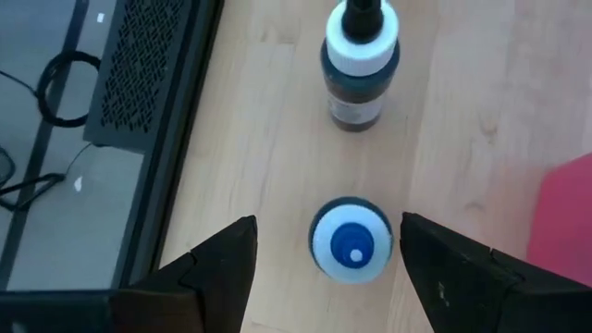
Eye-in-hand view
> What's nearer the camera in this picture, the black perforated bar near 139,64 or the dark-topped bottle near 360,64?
the dark-topped bottle
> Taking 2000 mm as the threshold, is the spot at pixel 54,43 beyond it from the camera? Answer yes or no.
no
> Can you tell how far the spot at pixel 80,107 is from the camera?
1130 mm
